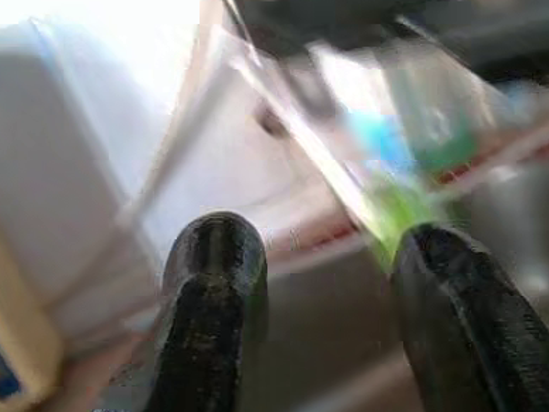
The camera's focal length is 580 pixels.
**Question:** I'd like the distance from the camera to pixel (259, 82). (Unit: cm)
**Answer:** Approximately 56.6 cm.

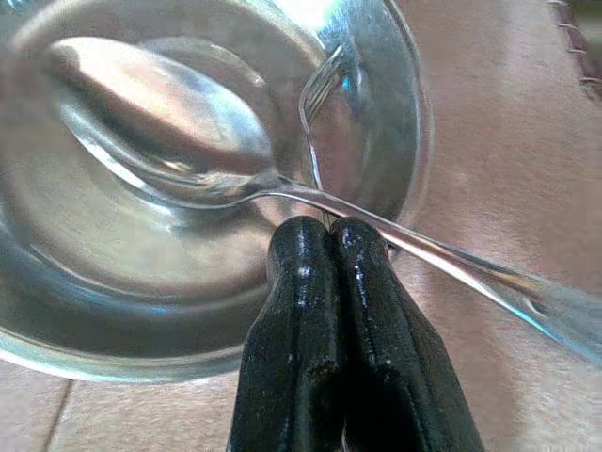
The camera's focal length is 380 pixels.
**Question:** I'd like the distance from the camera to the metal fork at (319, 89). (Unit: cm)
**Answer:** Approximately 15.8 cm.

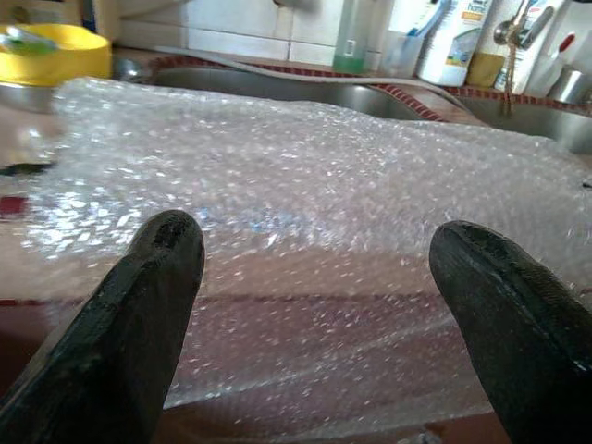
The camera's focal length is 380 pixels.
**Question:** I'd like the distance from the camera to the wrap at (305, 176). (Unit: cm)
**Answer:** Approximately 26.4 cm.

